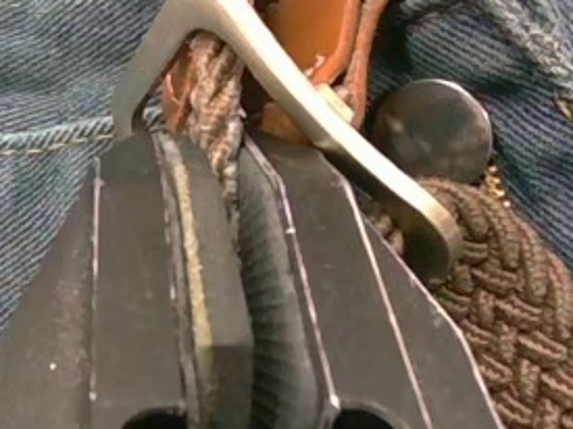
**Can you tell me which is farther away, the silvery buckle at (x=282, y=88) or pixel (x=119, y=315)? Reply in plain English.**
Checking the silvery buckle at (x=282, y=88) against pixel (x=119, y=315), the farther from the camera turns out to be the silvery buckle at (x=282, y=88).

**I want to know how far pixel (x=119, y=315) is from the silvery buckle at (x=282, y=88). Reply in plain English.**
The estimated distance from the silvery buckle at (x=282, y=88) to pixel (x=119, y=315) is 3 cm.

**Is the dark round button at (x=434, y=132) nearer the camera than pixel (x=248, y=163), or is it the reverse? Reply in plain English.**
Between pixel (x=248, y=163) and the dark round button at (x=434, y=132), the nearer to the camera turns out to be pixel (x=248, y=163).

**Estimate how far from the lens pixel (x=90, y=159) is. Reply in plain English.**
Seen from the camera, pixel (x=90, y=159) lies at a depth of 12 cm.

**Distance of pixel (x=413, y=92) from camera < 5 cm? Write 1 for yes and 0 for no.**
0

